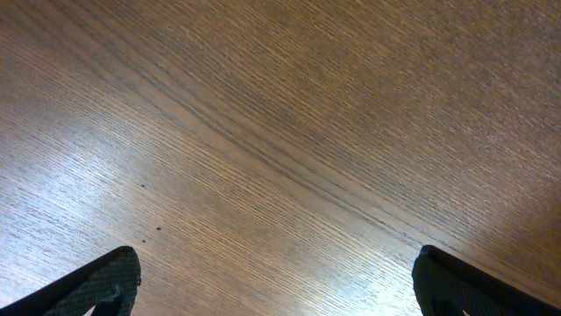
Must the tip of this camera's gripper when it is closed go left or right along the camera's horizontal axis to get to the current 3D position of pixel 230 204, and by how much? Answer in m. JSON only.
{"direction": "left", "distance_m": 0.034}

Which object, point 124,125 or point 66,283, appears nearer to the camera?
point 66,283

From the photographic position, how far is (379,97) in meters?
0.163

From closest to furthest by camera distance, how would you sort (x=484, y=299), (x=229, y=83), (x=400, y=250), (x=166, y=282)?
(x=484, y=299) → (x=229, y=83) → (x=400, y=250) → (x=166, y=282)

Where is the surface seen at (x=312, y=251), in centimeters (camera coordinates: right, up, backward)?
(2.1, -6.4, -19.6)

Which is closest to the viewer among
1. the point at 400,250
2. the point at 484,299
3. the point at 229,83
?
the point at 484,299

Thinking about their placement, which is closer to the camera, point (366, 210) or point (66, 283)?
point (66, 283)

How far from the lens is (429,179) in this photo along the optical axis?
0.174m

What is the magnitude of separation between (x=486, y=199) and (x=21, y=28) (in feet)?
0.991

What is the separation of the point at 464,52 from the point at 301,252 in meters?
0.156

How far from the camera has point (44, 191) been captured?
20.2 centimetres

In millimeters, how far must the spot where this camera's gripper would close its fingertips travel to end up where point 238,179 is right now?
96

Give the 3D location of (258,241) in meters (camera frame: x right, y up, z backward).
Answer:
(-0.016, -0.058, -0.198)

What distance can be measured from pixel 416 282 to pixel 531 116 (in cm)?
13.2

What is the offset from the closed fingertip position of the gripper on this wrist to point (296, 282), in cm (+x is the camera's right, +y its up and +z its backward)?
(1.2, -5.5, -10.9)

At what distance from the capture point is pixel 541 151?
0.163 m

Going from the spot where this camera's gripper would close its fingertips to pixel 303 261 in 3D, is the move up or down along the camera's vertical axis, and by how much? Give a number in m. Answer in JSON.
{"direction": "down", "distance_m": 0.038}

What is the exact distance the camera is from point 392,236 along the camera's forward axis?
0.187m

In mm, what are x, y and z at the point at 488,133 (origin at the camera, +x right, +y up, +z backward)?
(120, 14, -163)

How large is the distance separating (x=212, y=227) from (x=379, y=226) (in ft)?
0.369

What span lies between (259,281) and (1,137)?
8.02 inches

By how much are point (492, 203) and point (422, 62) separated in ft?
0.322

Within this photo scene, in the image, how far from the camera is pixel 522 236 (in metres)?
0.179

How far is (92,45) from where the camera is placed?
169mm

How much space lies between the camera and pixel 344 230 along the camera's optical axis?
0.621 ft

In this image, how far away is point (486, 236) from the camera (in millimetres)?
181
